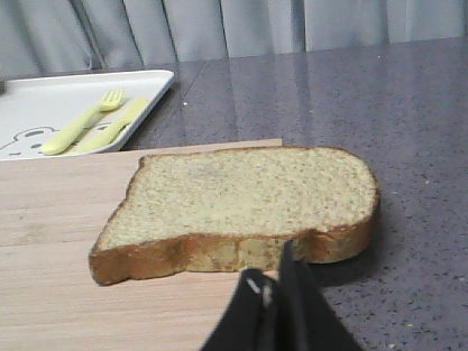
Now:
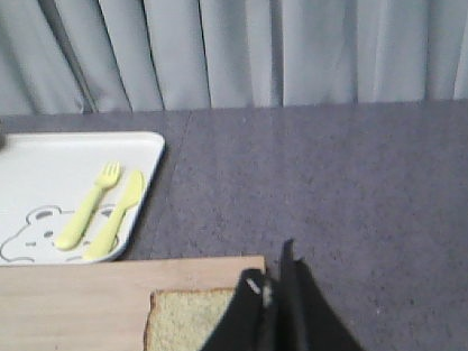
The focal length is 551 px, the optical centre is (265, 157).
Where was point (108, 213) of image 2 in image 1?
[104, 128]
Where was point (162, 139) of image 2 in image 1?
[171, 73]
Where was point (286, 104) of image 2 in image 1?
[310, 48]
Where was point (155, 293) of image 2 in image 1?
[146, 157]
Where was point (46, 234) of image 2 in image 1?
[33, 146]
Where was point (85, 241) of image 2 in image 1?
[75, 147]
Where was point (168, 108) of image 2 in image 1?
[181, 56]
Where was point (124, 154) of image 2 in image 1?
[128, 88]
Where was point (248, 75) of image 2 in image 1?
[267, 20]
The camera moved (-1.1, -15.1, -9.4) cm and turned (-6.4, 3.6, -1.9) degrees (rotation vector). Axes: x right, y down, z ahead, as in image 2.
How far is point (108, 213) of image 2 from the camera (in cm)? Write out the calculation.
Match in image 1: (104, 128)
Lens distortion: small
Corrected for the turn = (104, 128) rotated by (6.4, -3.6, 1.9) degrees = (65, 58)
Parallax in y = 58 − 213 = -155 px
Pixels from centre = 58 − 157 = -99 px
Depth = (focal length × move down − pixels from centre × move ahead) ÷ parallax = (551 × (-15.1) − (-99) × (-9.4)) ÷ (-155) = (-8320.1 − 930.6) ÷ (-155) = -9250.7 ÷ (-155) = 59.7 cm
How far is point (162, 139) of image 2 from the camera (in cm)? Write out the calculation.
Match in image 1: (171, 73)
Lens distortion: small
Corrected for the turn = (171, 73) rotated by (6.4, -3.6, 1.9) degrees = (136, 3)
Parallax in y = 3 − 139 = -136 px
Pixels from centre = 3 − 157 = -154 px
Depth = (focal length × move down − pixels from centre × move ahead) ÷ parallax = (551 × (-15.1) − (-154) × (-9.4)) ÷ (-136) = (-8320.1 − 1447.6) ÷ (-136) = -9767.7 ÷ (-136) = 71.8 cm
